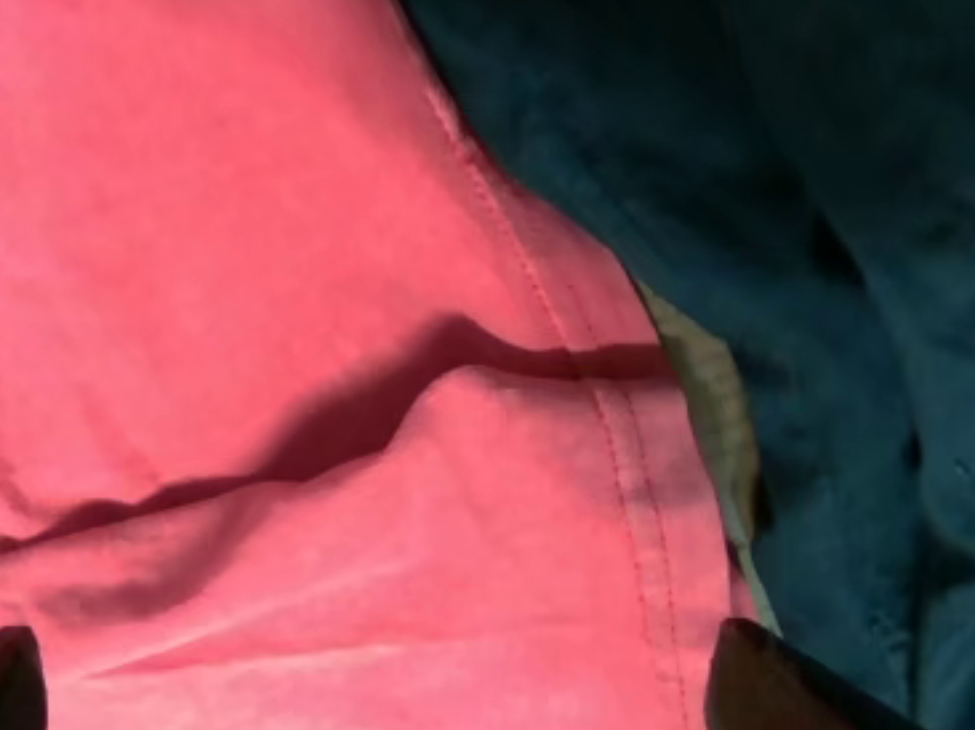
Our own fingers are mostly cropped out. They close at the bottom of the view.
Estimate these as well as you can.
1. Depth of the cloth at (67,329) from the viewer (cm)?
~20.6 cm
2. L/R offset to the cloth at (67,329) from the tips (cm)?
7.3 cm left
